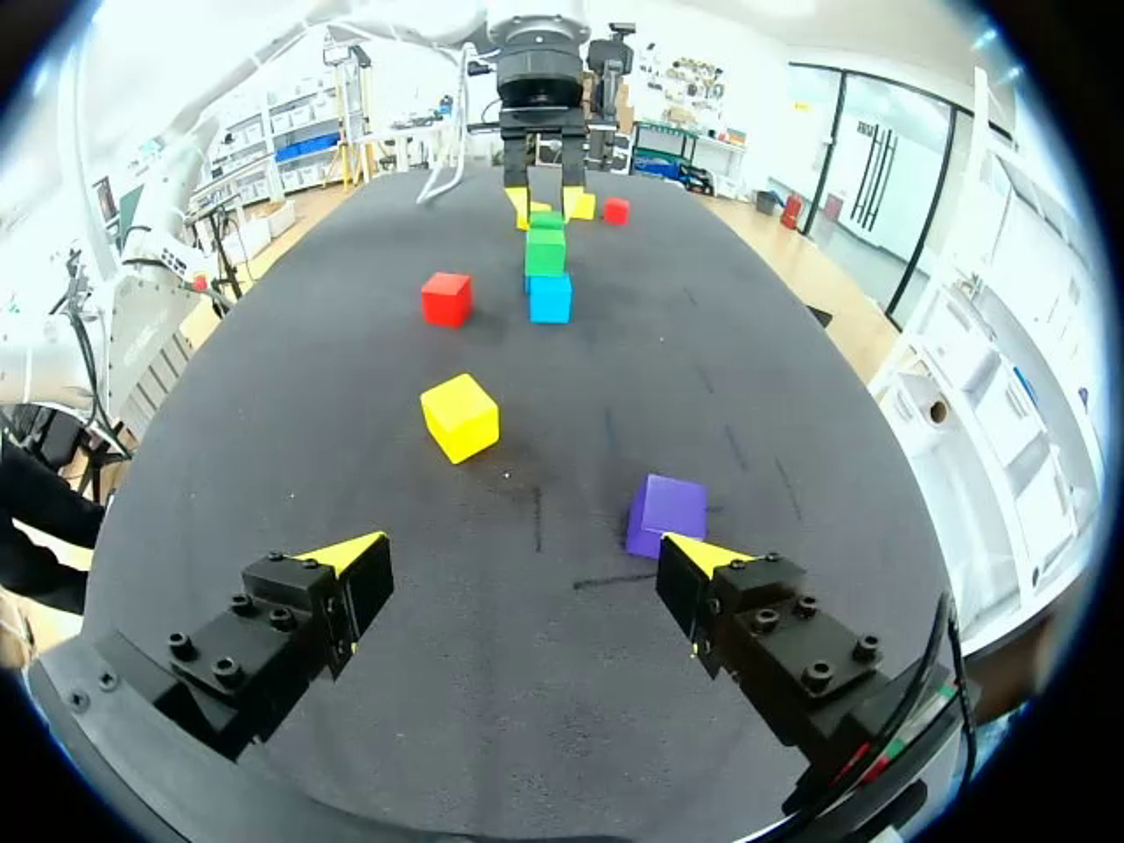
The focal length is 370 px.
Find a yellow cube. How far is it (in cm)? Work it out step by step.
Location: (462, 417)
Edge pixels: (444, 383), (480, 449)
Span in the image = √((480 − 444)² + (449 − 383)²) = 75 px
True span ≈ 4.0 cm
Distance from the camera = focal length × true span ÷ span in the image = 370 × 4.0 ÷ 75 = 19.7 cm
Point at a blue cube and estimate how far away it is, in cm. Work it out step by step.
Location: (552, 290)
Edge pixels: (549, 276), (549, 322)
Span in the image = 322 − 276 = 46 px
True span ≈ 3.5 cm
Distance from the camera = focal length × true span ÷ span in the image = 370 × 3.5 ÷ 46 = 28.2 cm
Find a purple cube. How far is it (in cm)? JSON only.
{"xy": [670, 504], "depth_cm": 15.1}
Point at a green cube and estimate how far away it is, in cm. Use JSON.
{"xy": [545, 241], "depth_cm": 26.3}
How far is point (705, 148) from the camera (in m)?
2.937
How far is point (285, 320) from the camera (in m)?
0.290
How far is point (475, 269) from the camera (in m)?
0.340
